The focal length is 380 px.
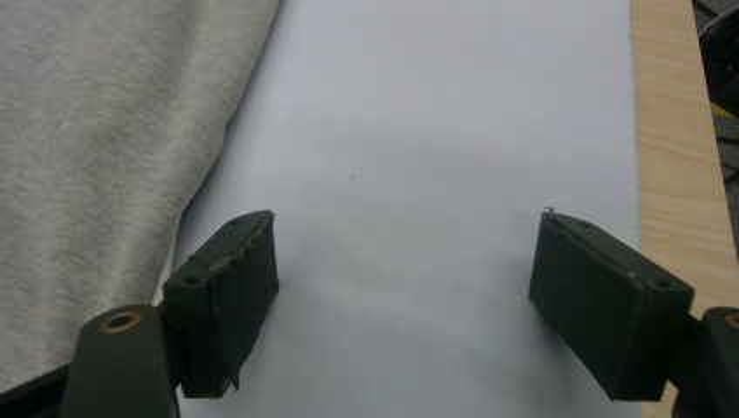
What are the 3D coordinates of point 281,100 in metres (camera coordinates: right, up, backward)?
(-0.035, 0.043, -0.150)

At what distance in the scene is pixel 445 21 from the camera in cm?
17.1

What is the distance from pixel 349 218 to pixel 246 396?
0.060 m

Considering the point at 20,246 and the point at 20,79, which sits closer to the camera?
the point at 20,246

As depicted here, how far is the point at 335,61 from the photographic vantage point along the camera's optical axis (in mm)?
160

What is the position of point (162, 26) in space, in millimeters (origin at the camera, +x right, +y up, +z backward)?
(-89, 78, -162)

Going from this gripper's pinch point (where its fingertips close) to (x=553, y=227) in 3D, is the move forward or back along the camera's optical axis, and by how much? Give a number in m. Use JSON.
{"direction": "back", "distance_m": 0.026}

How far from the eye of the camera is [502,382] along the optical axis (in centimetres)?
10.5

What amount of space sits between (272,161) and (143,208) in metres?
0.044

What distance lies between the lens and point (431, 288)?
0.384ft

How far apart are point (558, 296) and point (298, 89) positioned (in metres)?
0.119

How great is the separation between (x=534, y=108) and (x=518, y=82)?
0.014 metres

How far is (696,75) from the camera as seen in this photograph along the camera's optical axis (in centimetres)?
17.8

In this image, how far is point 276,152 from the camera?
5.46 inches

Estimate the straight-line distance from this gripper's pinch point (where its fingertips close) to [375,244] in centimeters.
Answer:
1.4

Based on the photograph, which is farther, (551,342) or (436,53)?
(436,53)

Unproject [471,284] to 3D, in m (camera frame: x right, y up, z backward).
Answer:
(0.032, -0.024, -0.118)

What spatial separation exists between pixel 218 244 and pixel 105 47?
0.131 metres

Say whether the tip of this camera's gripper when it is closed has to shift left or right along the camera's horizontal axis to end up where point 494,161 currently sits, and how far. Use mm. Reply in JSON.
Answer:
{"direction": "right", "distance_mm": 37}

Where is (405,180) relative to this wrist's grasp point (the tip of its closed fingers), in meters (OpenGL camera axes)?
(0.004, 0.017, -0.022)

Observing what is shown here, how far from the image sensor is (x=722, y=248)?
0.448 ft

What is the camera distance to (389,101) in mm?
150

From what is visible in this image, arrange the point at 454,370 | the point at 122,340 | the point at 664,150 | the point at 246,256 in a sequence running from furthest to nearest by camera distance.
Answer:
1. the point at 664,150
2. the point at 454,370
3. the point at 246,256
4. the point at 122,340

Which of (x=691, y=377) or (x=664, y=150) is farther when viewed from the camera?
(x=664, y=150)

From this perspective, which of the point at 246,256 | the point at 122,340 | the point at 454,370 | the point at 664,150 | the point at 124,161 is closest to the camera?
the point at 122,340

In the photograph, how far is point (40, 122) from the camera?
14.1 cm

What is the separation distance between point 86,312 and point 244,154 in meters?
0.069
